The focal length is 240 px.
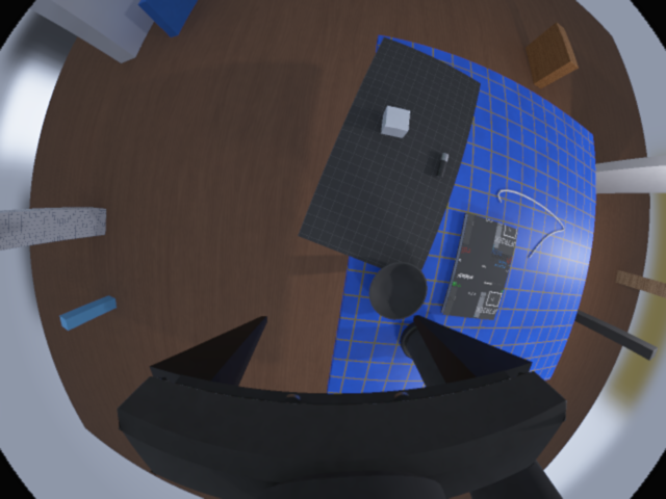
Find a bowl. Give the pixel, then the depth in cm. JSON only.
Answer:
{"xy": [398, 290], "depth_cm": 45.0}

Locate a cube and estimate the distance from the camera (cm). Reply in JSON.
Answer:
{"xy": [395, 122], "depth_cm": 37.3}

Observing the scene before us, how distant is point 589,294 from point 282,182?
9.710 ft

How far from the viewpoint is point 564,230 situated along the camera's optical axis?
1.418ft

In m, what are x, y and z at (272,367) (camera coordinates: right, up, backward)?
(-0.414, -0.803, -1.472)

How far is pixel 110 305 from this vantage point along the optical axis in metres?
1.378

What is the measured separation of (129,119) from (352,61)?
5.799ft

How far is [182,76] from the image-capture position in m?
1.210

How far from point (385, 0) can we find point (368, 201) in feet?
6.479

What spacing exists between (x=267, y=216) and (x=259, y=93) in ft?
2.630

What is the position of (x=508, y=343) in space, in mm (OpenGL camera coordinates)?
(450, -242, -472)

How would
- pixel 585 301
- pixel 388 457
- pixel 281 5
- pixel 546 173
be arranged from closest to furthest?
pixel 388 457
pixel 546 173
pixel 281 5
pixel 585 301

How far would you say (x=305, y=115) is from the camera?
4.140 feet

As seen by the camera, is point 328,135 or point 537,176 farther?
point 328,135

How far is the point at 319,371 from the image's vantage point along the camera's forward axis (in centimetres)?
146.9

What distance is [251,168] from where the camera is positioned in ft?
4.287

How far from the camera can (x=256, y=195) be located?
1327mm

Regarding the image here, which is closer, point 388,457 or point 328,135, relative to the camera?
point 388,457

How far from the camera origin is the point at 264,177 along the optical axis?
1313mm

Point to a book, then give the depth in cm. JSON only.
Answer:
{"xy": [480, 268], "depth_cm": 43.4}
